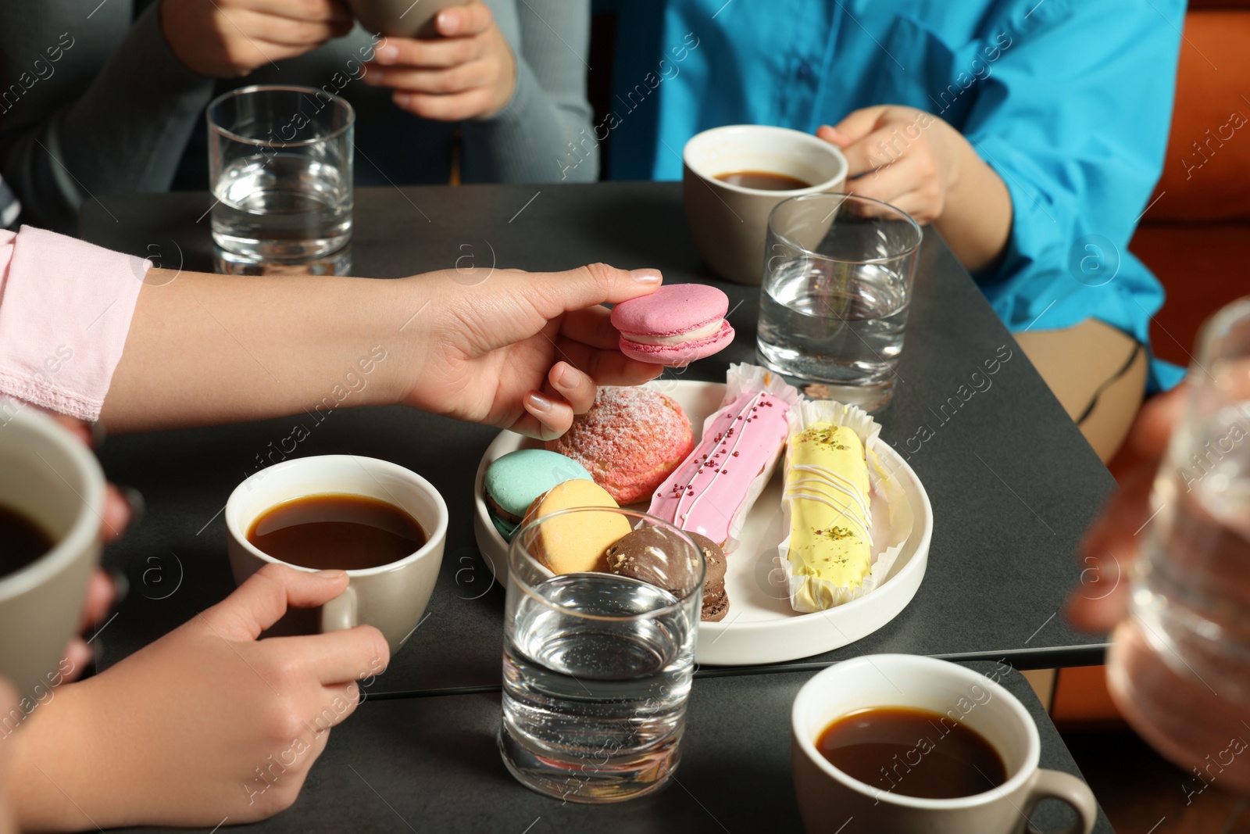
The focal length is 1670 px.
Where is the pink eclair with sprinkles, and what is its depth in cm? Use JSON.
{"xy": [725, 468], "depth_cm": 73.0}
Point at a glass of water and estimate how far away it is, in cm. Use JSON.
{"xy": [599, 665], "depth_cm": 59.4}
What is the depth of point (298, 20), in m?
0.93
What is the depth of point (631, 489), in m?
0.74
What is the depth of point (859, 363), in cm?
82.3
